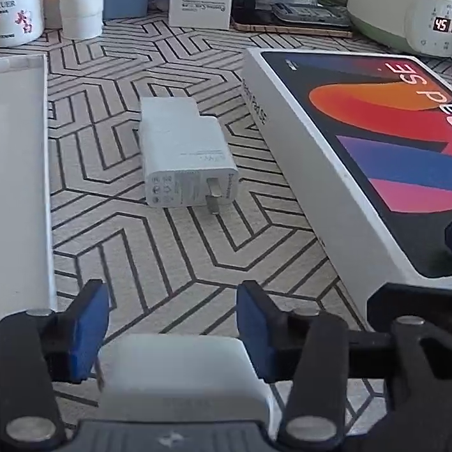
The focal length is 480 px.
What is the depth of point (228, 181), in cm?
27.4
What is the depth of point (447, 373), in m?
0.080
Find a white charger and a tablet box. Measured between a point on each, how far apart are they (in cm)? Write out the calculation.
White charger: at (189, 166), depth: about 26.8 cm
Tablet box: at (380, 155), depth: about 26.3 cm
Offset in the image plane: about 11.4 cm
Depth offset = 26.8 - 26.3 = 0.5 cm
Distance = sqrt(offset in the image plane^2 + depth offset^2) = sqrt(11.4^2 + 0.5^2) = 11.4 cm
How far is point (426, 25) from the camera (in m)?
0.472
